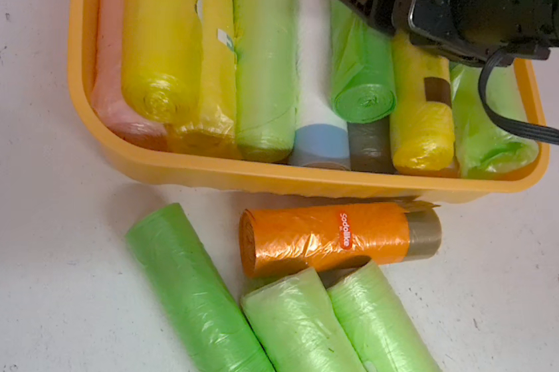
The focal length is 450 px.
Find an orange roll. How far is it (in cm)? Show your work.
Location: (324, 240)
Opposite edges: (337, 204), (343, 268)
Size in pixels = sqrt((343 - 337)^2 + (268 - 204)^2) = 64 px
Physical size: about 4.2 cm
Depth = focal length * physical size / size in pixels = 450 * 4.2 / 64 = 29.5 cm
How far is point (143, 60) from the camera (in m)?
0.245
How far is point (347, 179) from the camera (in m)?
0.282
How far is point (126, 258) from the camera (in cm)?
30.0
